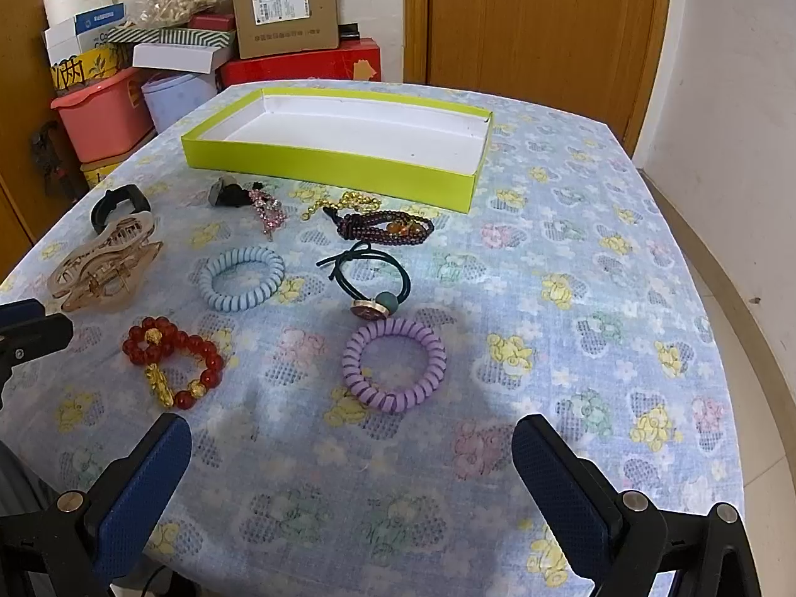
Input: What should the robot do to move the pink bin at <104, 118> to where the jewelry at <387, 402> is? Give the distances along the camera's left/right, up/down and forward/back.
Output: Right 61.6 centimeters, down 51.0 centimeters, back 55.0 centimeters.
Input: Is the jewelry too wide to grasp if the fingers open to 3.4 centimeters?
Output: Yep.
